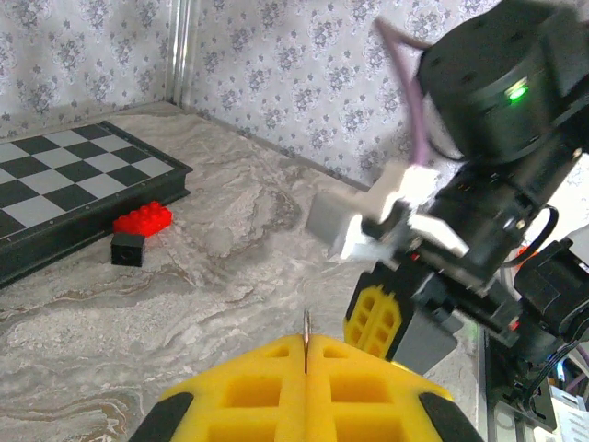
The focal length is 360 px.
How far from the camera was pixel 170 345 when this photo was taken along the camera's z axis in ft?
1.098

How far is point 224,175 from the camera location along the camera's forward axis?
60.6 cm

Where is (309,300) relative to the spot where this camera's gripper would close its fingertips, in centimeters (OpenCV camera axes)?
(1.1, 5.9, 33.6)

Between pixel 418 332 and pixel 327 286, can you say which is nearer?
pixel 418 332

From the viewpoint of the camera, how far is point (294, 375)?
7.0 cm

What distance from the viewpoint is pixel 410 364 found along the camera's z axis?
0.219 meters

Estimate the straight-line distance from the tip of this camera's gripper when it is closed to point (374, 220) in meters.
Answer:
0.095

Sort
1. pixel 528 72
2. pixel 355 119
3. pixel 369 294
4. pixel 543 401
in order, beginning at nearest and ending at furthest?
pixel 528 72
pixel 369 294
pixel 543 401
pixel 355 119

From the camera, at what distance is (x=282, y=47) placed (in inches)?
28.60

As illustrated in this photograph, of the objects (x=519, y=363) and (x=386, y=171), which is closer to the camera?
(x=386, y=171)

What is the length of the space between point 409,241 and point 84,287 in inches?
12.83

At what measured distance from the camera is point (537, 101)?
179 mm

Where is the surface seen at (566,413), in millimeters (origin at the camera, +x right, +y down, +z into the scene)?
(297, 214, 397)

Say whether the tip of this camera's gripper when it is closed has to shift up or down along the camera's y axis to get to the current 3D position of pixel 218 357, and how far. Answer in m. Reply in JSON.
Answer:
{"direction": "down", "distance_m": 0.093}

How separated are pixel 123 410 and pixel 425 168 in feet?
0.933

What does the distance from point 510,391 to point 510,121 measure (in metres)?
0.338

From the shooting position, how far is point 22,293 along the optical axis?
335 mm

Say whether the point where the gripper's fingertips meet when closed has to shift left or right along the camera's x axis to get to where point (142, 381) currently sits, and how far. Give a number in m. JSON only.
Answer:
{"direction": "left", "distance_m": 0.133}

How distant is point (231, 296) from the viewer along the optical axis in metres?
0.402

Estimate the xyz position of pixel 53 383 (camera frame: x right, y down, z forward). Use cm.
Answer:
(-19.3, 12.8, 28.2)

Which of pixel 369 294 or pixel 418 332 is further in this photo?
pixel 369 294

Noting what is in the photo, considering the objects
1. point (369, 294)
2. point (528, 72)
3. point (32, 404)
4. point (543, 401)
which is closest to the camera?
point (528, 72)

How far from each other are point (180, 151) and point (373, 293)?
1.659ft

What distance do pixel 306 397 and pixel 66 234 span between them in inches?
15.64

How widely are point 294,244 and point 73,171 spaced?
29.4 centimetres

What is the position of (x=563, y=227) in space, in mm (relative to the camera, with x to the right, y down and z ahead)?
(486, 12, 655)

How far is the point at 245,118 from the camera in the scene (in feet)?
2.729
